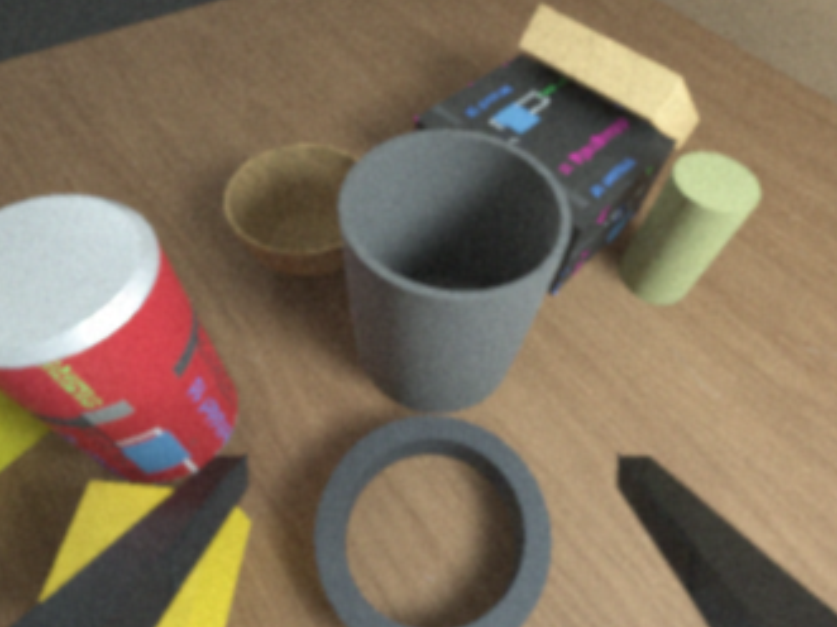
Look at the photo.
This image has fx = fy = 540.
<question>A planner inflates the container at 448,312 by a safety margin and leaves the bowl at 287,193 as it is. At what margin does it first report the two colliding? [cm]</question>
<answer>1.3</answer>
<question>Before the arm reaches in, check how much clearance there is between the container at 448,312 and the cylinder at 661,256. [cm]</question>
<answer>8.0</answer>
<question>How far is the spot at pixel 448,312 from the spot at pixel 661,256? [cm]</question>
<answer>16.1</answer>
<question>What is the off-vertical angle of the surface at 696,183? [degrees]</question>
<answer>89</answer>
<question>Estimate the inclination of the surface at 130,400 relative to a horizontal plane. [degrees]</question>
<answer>90</answer>
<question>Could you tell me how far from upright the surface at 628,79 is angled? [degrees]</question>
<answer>37</answer>
